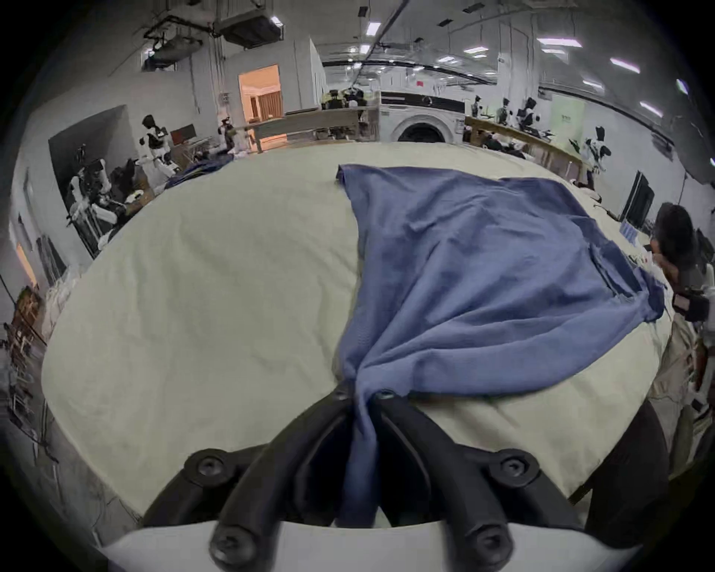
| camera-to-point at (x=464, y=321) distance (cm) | 16.7 |
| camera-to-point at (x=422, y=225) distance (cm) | 22.8 |
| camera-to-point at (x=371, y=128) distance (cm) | 115.3 |
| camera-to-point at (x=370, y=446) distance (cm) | 10.1 |
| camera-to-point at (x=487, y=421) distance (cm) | 11.2 |
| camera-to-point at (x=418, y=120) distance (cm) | 103.0 |
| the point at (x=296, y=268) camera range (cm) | 20.4 |
